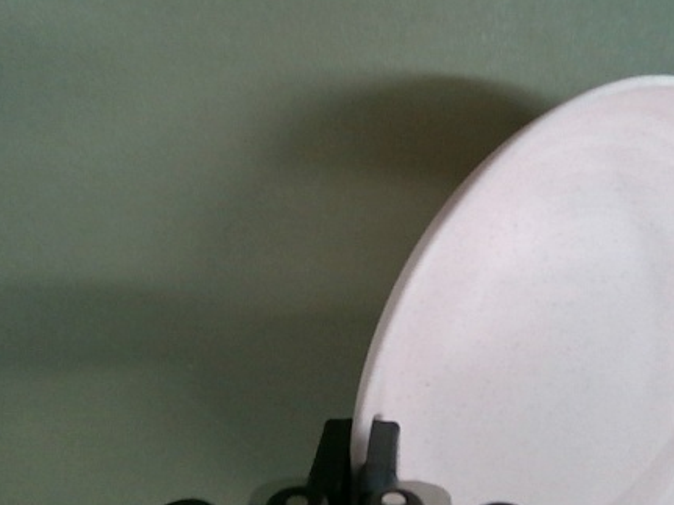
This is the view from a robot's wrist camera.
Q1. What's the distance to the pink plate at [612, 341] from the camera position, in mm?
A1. 190 mm

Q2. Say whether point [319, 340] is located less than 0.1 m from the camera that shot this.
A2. no

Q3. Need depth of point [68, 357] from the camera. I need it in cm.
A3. 23.5 cm

